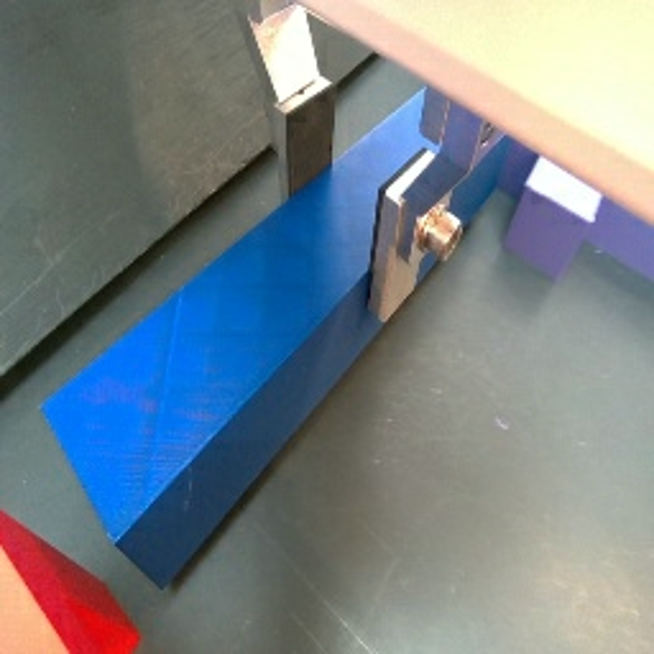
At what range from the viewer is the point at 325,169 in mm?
149

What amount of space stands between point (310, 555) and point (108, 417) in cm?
7.3

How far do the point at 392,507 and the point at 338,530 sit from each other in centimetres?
2.0

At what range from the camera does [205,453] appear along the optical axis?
0.324 feet

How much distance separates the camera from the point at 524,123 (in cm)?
5.1

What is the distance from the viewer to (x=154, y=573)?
10.5cm

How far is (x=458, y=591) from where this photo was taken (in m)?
0.13

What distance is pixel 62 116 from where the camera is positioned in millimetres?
159

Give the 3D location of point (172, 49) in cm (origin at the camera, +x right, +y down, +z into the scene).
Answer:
(-6.9, -9.9, 18.7)

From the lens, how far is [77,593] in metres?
0.09

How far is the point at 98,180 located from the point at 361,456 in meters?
0.14

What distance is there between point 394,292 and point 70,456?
0.10 m

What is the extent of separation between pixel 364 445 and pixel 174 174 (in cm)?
12.7

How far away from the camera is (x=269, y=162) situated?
228 mm

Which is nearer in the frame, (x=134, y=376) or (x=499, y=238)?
(x=134, y=376)

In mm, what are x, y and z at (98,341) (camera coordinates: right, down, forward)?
(-93, 4, 168)

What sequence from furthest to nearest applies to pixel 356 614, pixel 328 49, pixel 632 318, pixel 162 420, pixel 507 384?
1. pixel 328 49
2. pixel 632 318
3. pixel 507 384
4. pixel 356 614
5. pixel 162 420

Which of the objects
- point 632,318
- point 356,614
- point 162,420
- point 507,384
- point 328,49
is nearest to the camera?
point 162,420

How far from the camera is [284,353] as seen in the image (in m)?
0.11

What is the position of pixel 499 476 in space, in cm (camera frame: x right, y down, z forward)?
(6.8, 4.1, 15.0)

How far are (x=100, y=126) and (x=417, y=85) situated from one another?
0.666 ft

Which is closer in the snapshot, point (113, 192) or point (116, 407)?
point (116, 407)
